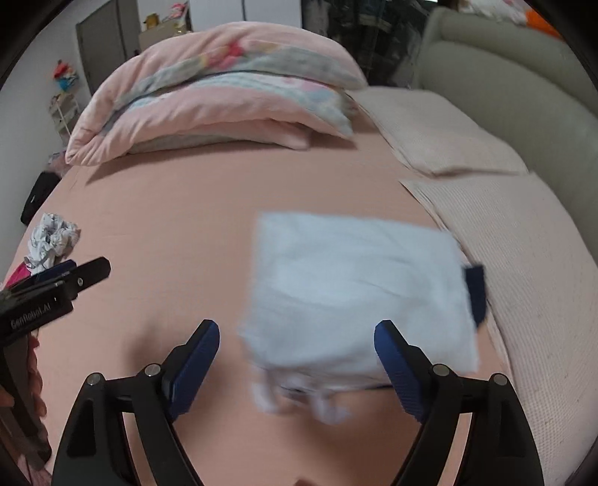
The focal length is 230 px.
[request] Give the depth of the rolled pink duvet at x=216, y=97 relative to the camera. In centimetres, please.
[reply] 36.8 centimetres.
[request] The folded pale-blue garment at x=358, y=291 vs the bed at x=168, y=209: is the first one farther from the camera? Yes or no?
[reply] No.
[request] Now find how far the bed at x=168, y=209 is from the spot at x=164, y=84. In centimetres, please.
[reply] 33.6 centimetres.
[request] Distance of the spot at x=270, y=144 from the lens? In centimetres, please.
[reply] 50.5 centimetres.
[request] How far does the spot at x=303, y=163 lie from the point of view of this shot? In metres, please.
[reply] 0.446 metres.
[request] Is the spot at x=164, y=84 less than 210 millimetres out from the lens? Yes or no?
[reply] No.
